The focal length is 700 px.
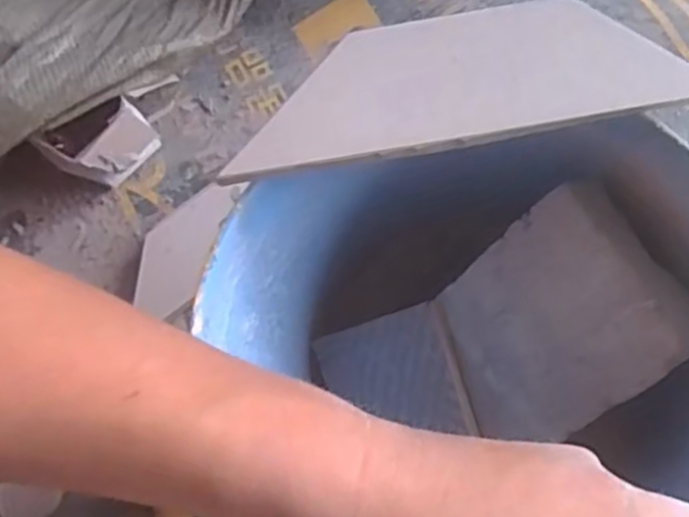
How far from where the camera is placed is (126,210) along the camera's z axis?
0.581m

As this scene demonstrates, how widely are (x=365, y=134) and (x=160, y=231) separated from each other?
0.951 feet

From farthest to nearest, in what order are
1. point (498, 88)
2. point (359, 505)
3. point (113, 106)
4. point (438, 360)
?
point (113, 106) → point (438, 360) → point (498, 88) → point (359, 505)

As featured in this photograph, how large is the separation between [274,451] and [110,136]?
0.370m

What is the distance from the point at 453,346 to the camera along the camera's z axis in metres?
0.380

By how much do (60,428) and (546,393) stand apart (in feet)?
0.722

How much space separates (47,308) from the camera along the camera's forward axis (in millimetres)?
235

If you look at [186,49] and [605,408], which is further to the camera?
[186,49]

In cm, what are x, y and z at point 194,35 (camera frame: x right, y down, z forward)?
(-10.9, -16.7, 54.0)

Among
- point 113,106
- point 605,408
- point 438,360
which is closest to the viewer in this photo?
point 605,408

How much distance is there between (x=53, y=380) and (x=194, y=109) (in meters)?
0.398

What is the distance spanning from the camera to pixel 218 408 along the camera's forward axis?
0.759 feet

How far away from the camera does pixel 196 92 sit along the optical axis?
589 millimetres

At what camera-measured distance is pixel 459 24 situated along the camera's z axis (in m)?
0.298

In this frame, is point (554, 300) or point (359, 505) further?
point (554, 300)

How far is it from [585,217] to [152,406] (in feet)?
0.666

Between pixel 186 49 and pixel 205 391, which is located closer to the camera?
pixel 205 391

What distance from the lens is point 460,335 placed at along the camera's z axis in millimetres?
382

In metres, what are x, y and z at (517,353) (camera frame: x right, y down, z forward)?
(0.091, 0.050, 0.358)

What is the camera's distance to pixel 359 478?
22.9cm

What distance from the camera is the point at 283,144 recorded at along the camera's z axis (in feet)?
0.968

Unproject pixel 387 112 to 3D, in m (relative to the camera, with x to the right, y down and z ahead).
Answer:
(0.019, -0.062, 0.294)
